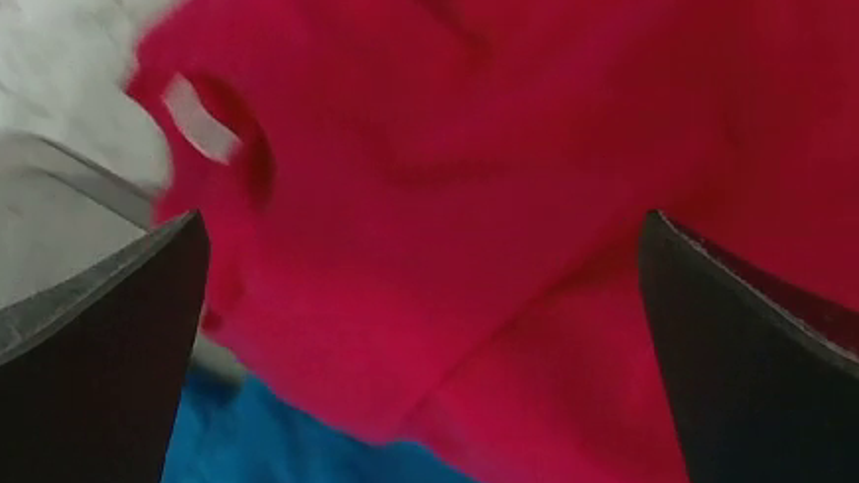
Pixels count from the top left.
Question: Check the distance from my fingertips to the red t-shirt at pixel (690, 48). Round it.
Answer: Around 17cm.

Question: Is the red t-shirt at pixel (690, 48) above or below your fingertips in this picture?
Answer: Above.

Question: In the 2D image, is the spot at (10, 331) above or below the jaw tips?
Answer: Below.

